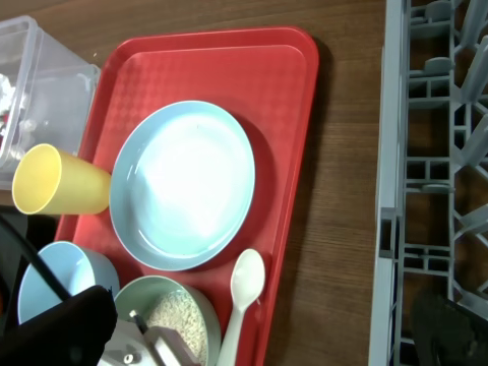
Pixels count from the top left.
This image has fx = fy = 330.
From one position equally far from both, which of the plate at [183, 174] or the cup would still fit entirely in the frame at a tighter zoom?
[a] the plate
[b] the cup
[b]

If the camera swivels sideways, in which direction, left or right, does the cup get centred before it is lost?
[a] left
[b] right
[a]

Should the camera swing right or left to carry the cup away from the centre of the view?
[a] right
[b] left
[a]

